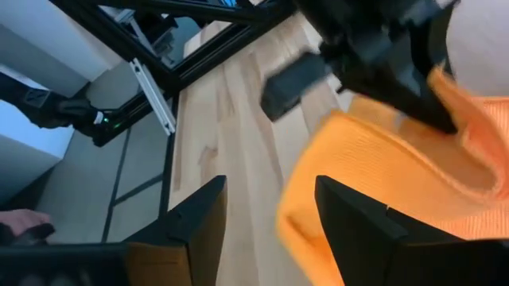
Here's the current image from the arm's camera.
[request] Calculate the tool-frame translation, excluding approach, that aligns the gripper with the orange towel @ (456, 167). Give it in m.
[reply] You'd move 0.136 m to the right and 0.025 m down.
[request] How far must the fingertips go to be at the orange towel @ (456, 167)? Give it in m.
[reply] About 0.155 m straight-line.
